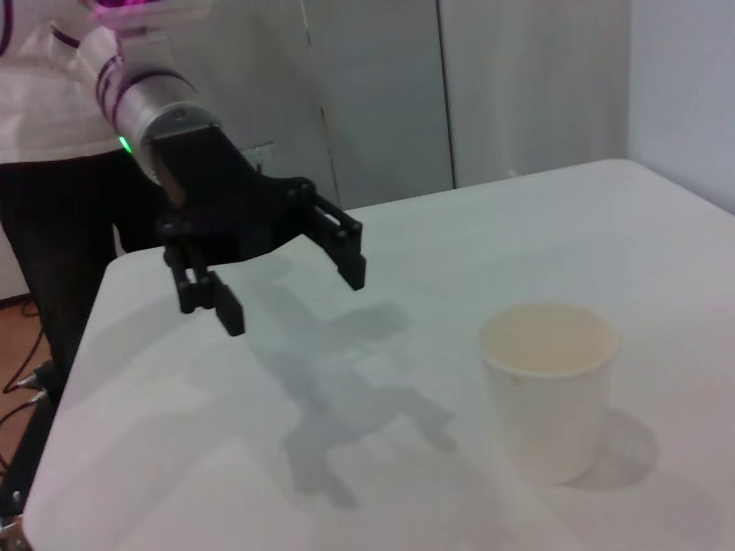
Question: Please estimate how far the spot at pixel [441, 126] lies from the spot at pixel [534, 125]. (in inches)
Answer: ~17.7 in.

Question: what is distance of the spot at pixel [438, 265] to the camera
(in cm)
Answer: ~64.4 cm.

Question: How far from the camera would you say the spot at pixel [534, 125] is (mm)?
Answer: ~1076 mm.

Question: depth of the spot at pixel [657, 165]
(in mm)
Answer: ~792 mm.

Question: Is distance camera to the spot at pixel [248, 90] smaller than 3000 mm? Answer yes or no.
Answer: Yes.

